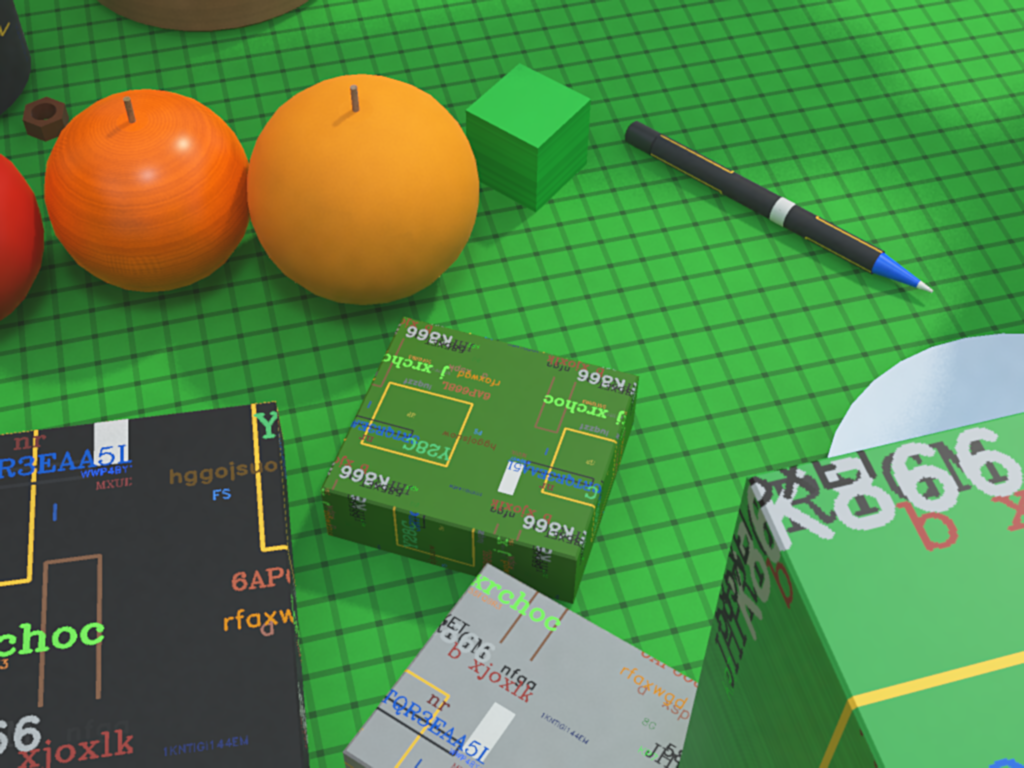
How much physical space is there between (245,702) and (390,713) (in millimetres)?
43

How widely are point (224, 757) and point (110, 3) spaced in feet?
1.222

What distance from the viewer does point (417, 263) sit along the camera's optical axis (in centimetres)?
52.1

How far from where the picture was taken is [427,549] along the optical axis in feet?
1.589

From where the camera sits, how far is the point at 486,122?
0.573 m

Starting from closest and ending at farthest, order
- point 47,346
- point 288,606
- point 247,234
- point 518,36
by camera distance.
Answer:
point 288,606 → point 47,346 → point 247,234 → point 518,36

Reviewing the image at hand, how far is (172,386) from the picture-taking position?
537 millimetres

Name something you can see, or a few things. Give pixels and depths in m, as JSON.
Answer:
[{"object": "cube", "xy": [528, 136], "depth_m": 0.568}, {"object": "box", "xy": [482, 457], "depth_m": 0.483}]

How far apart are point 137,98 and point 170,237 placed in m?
0.054

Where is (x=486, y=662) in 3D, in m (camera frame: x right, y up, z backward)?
(-0.008, -0.082, -0.439)

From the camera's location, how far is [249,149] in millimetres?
612

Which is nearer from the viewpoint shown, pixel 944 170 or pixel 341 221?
pixel 341 221

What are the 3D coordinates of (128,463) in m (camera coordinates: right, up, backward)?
(-0.125, -0.026, -0.486)

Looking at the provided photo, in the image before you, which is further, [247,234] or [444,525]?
[247,234]

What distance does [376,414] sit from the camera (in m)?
0.494

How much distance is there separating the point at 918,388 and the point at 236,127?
0.973 feet

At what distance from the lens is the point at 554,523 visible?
0.468m

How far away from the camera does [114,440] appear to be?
492mm
